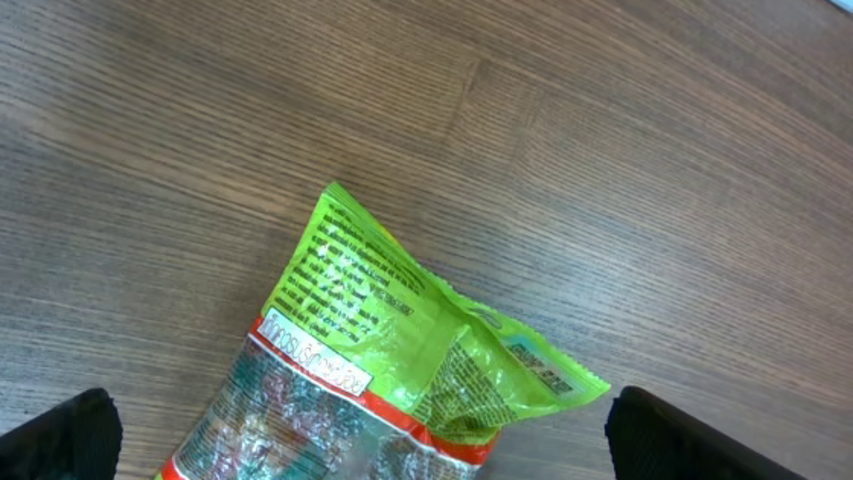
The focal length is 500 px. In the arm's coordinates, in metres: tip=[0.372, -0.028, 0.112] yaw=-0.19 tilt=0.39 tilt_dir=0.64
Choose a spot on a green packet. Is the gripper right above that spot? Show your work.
Green packet: at (387, 371)
Where the gripper would land: (291, 277)
Gap right in the image ≈ 0.034 m
Gap up in the image ≈ -0.033 m
Image right, in the arm's axes = (cos(yaw), sin(yaw)) = (cos(-0.19), sin(-0.19)) = (0.982, -0.189)
Image up, in the arm's axes = (-sin(yaw), cos(yaw)) = (0.189, 0.982)
Move = gap right × image right + gap up × image up = 0.034 × (0.982, -0.189) + (-0.033) × (0.189, 0.982) = (0.027, -0.039) m
Target = tip + move = (0.372, -0.028) + (0.027, -0.039) = (0.399, -0.067) m
Length of the move = √(0.027² + (-0.039)²) = 0.047 m
Lined up (within 0.02 m)? 0.047 ≥ 0.02, so no
